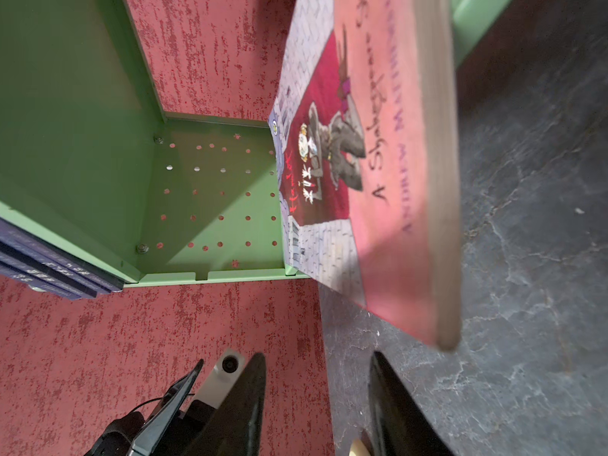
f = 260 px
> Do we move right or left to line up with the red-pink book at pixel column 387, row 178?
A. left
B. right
B
